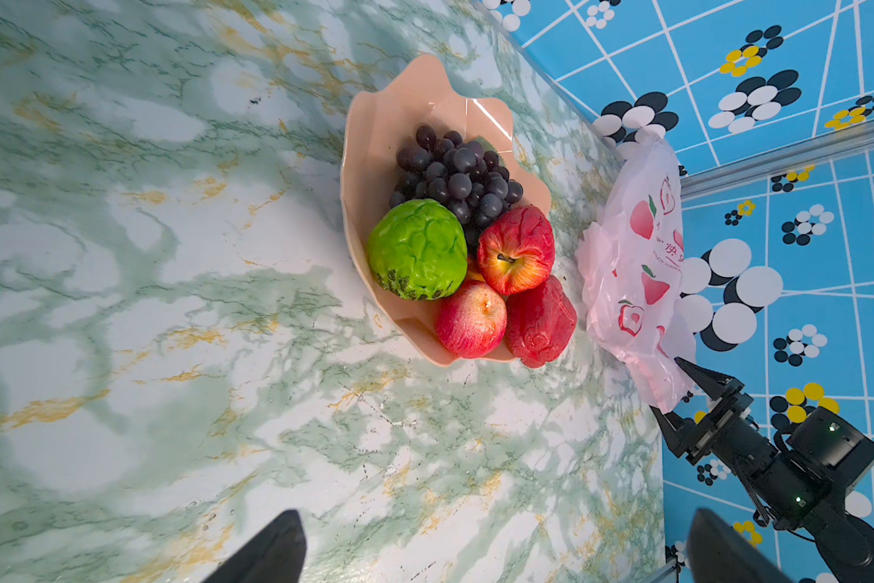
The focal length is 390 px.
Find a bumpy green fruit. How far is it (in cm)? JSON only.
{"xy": [417, 249], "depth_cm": 27.0}
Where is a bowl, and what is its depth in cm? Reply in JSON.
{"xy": [394, 117], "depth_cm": 33.2}
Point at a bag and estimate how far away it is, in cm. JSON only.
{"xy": [669, 388], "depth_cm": 55.6}
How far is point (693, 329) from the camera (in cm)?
83.8
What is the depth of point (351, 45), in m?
0.348
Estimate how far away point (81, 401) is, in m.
0.207
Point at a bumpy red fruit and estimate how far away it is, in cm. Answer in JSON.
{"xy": [540, 322], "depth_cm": 34.4}
